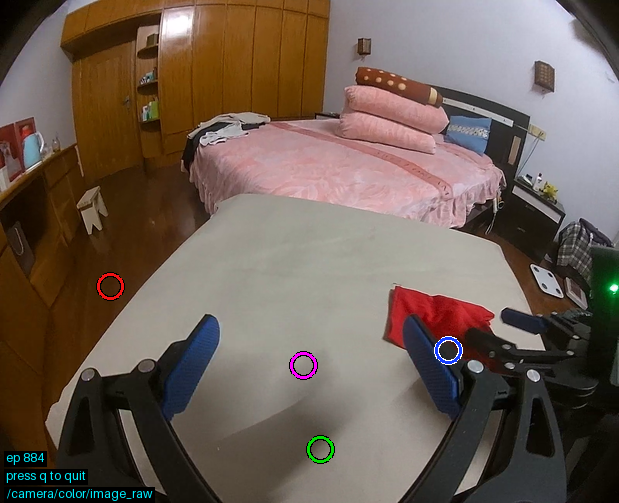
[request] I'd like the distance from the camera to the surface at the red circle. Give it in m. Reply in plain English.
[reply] In camera coordinates, the surface at the red circle has a depth of 0.904 m.
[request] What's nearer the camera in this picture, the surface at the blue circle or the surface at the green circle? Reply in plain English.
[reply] In this photo, of the surface at the blue circle and the surface at the green circle, the one closer to the camera is the surface at the blue circle.
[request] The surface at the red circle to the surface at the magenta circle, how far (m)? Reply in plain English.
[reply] The vector from the surface at the red circle to the surface at the magenta circle has a length of 1.261 m.
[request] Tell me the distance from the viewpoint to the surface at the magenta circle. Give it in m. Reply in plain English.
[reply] Seen from the camera, the surface at the magenta circle lies at a depth of 0.205 m.
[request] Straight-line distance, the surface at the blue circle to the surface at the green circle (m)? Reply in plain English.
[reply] A string stretched from the surface at the blue circle to the surface at the green circle would measure 0.141 m.
